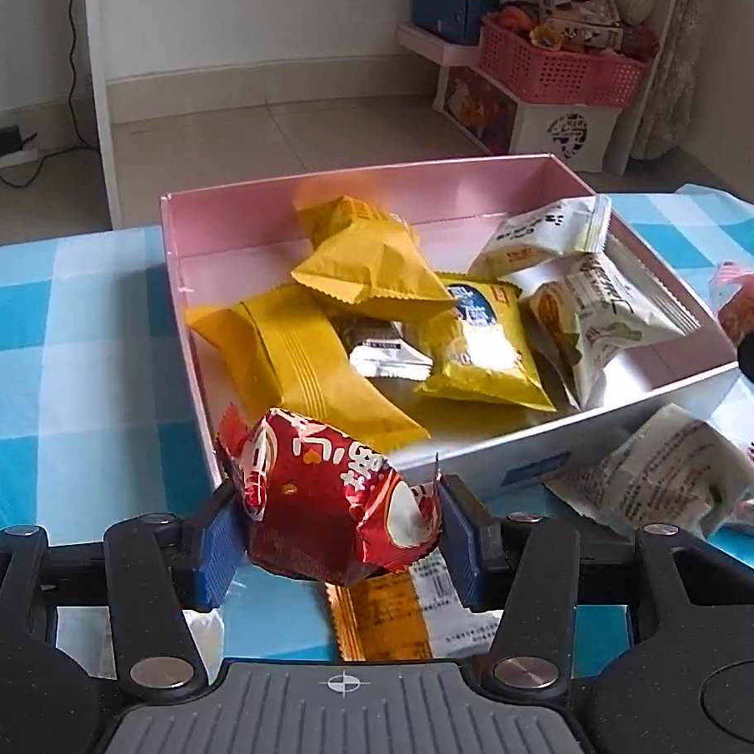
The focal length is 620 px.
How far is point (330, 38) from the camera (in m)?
1.199
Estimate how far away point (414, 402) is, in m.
0.271
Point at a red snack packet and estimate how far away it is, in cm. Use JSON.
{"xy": [333, 515], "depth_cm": 13.2}
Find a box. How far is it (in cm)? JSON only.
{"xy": [504, 124], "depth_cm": 108.5}
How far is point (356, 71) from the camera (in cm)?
125.5
